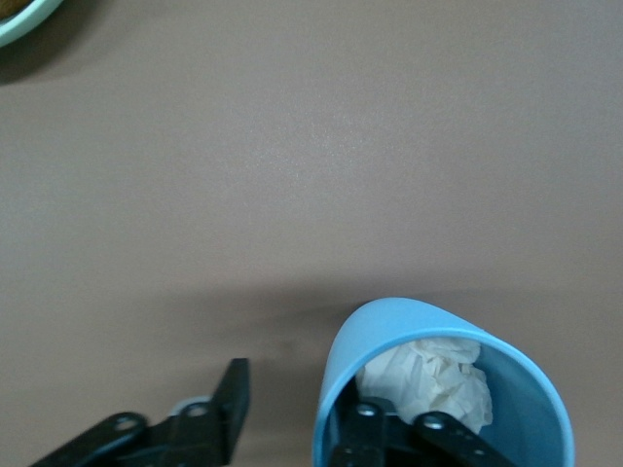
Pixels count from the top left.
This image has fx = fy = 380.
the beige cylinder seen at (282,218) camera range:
no beige cylinder in this image
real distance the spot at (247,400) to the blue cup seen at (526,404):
0.109 meters
